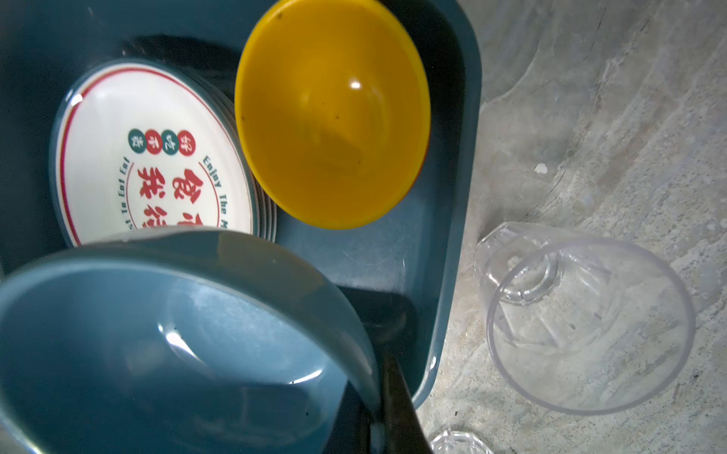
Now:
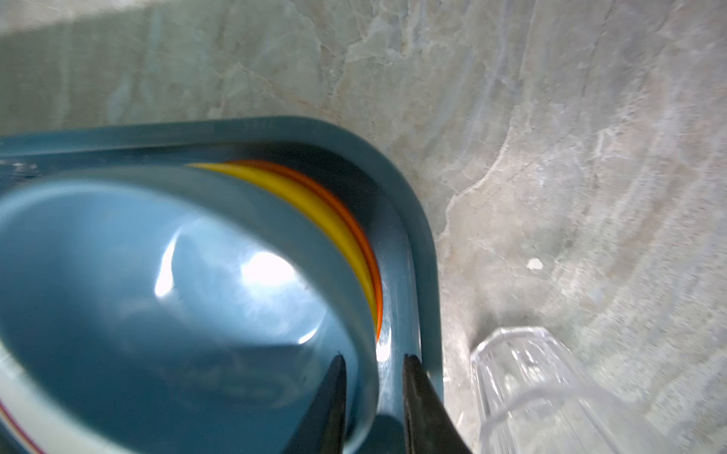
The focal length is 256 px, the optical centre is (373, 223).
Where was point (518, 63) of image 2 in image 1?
out of view
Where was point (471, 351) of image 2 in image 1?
[478, 242]
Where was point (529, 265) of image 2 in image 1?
[537, 168]
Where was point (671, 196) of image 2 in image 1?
[656, 121]
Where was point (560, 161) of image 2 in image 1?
[573, 82]
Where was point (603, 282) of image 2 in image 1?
[593, 190]
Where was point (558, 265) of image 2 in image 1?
[559, 171]
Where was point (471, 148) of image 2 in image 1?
[504, 63]
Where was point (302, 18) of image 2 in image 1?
out of view
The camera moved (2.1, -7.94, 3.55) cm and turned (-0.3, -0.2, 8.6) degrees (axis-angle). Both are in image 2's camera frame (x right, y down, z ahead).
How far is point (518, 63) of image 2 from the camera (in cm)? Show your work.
Match in image 1: out of view, so can't triangulate
Estimated depth: about 13.2 cm
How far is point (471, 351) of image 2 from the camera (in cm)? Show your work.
Match in image 1: (478, 242)
Lens distortion: small, but non-square pixels can throw off triangulation
Estimated depth: about 17.0 cm
